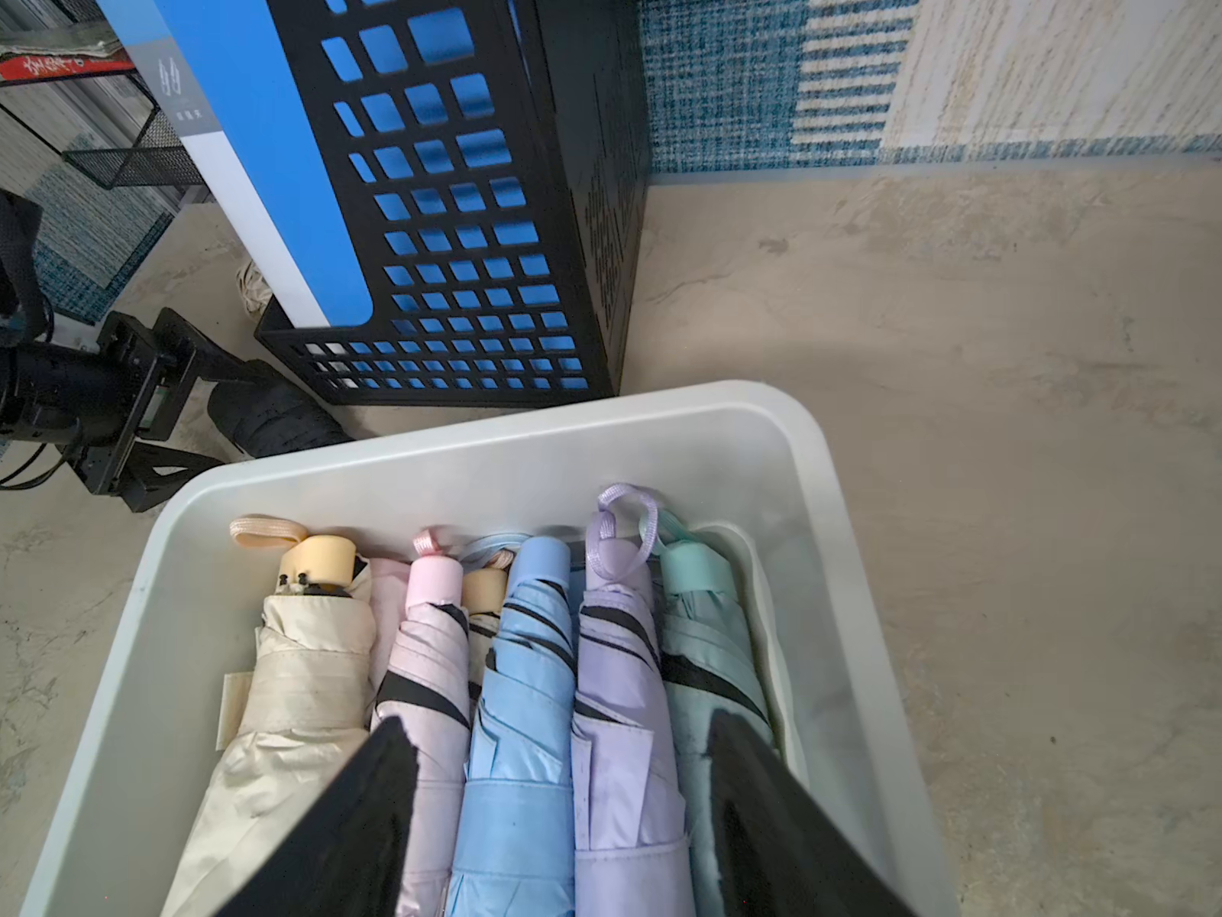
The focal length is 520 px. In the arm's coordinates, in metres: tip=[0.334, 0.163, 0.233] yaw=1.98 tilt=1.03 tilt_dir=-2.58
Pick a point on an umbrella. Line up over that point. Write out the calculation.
Umbrella: at (515, 838)
Where the gripper would land: (634, 771)
Offset right in the picture: about -0.046 m
Offset up in the picture: about -0.021 m
Picture right, in the arm's axes = (cos(yaw), sin(yaw)) = (cos(1.98), sin(1.98)) = (-0.398, 0.917)
Picture up, in the arm's axes = (-sin(yaw), cos(yaw)) = (-0.917, -0.398)
Move = offset right * picture right + offset up * picture up = -0.046 * (-0.398, 0.917) + (-0.021) * (-0.917, -0.398) = (0.038, -0.034) m
Target = tip + move = (0.334, 0.163) + (0.038, -0.034) = (0.372, 0.129) m
Distance to move = sqrt(0.038^2 + (-0.034)^2) = 0.051 m
Lined up before the move (within 0.02 m)? 0.051 >= 0.02, so no
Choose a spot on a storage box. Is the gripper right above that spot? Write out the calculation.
Storage box: at (723, 447)
Where the gripper would land: (634, 771)
Offset right in the picture: about 0.047 m
Offset up in the picture: about 0.108 m
Picture right, in the arm's axes = (cos(yaw), sin(yaw)) = (cos(1.98), sin(1.98)) = (-0.398, 0.917)
Picture up, in the arm's axes = (-sin(yaw), cos(yaw)) = (-0.917, -0.398)
Move = offset right * picture right + offset up * picture up = 0.047 * (-0.398, 0.917) + 0.108 * (-0.917, -0.398) = (-0.118, 0.000) m
Target = tip + move = (0.334, 0.163) + (-0.118, 0.000) = (0.216, 0.163) m
Distance to move = sqrt((-0.118)^2 + 0.000^2) = 0.118 m
Lined up (within 0.02 m)? 0.118 >= 0.02, so no
